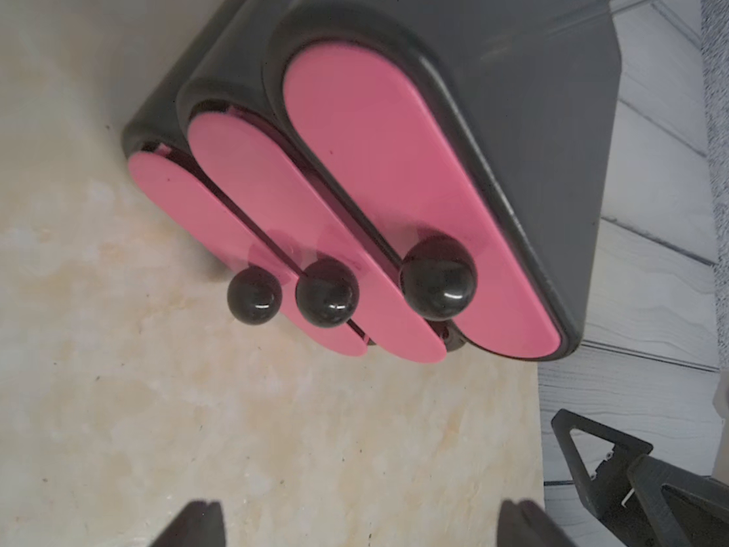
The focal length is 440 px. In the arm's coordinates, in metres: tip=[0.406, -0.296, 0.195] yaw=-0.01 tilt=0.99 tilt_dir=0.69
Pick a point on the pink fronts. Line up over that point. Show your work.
Pink fronts: at (384, 172)
Spot straight below the gripper: (67, 397)
Offset right in the image ~ 0.048 m
Offset up in the image ~ 0.083 m
Image right, in the arm's axes = (cos(yaw), sin(yaw)) = (cos(-0.01), sin(-0.01)) = (1.000, -0.010)
Image up, in the arm's axes = (-sin(yaw), cos(yaw)) = (0.010, 1.000)
Move = offset right * image right + offset up * image up = 0.048 * (1.000, -0.010) + 0.083 * (0.010, 1.000) = (0.049, 0.083) m
Goal = tip + move = (0.406, -0.296) + (0.049, 0.083) = (0.455, -0.213) m
Distance to move = sqrt(0.049**2 + 0.083**2) = 0.096 m
Already lined up (within 0.02 m)? 0.096 >= 0.02, so no
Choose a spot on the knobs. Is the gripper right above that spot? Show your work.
Knobs: at (436, 280)
Spot straight below the gripper: (67, 397)
Offset right in the image ~ 0.075 m
Offset up in the image ~ 0.049 m
Image right, in the arm's axes = (cos(yaw), sin(yaw)) = (cos(-0.01), sin(-0.01)) = (1.000, -0.010)
Image up, in the arm's axes = (-sin(yaw), cos(yaw)) = (0.010, 1.000)
Move = offset right * image right + offset up * image up = 0.075 * (1.000, -0.010) + 0.049 * (0.010, 1.000) = (0.075, 0.048) m
Goal = tip + move = (0.406, -0.296) + (0.075, 0.048) = (0.481, -0.248) m
Distance to move = sqrt(0.075**2 + 0.048**2) = 0.089 m
Lined up (within 0.02 m)? 0.089 >= 0.02, so no
